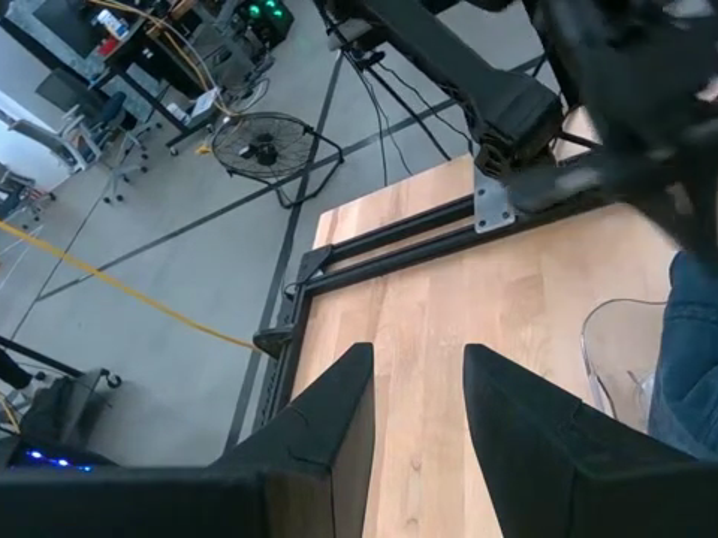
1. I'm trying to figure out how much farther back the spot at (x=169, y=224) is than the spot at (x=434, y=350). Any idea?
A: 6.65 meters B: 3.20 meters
B: 3.20 meters
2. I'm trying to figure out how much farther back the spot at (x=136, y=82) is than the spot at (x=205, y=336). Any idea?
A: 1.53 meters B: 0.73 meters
A: 1.53 meters
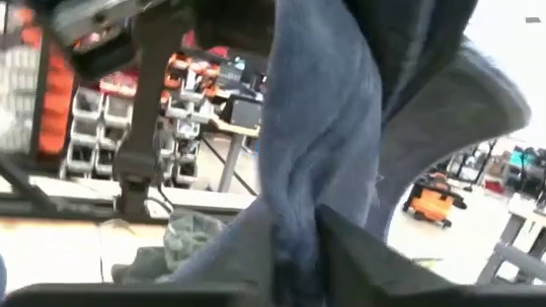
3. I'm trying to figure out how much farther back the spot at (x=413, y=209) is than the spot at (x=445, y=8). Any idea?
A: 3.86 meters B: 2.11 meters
A: 3.86 meters
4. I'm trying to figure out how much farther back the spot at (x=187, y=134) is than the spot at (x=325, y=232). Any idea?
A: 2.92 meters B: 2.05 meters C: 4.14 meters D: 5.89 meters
B: 2.05 meters
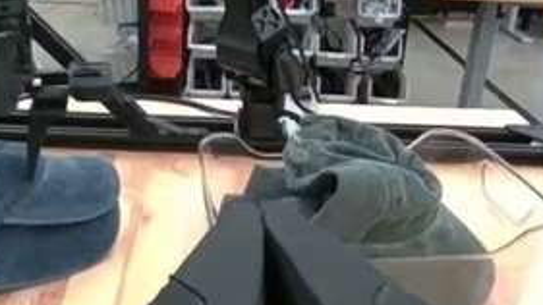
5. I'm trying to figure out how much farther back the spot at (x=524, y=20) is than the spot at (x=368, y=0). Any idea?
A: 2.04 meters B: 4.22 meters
A: 2.04 meters
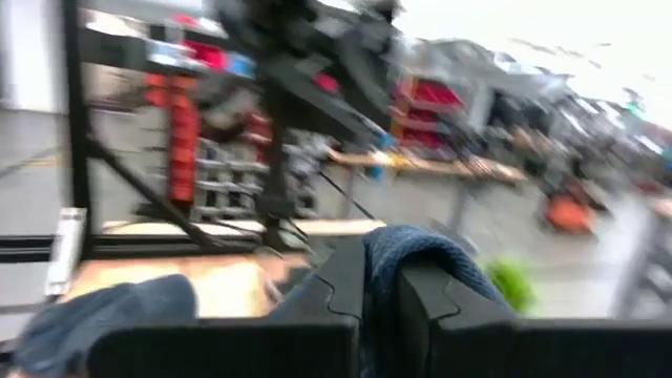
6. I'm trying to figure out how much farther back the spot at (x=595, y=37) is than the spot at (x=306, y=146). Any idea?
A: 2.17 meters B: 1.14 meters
A: 2.17 meters
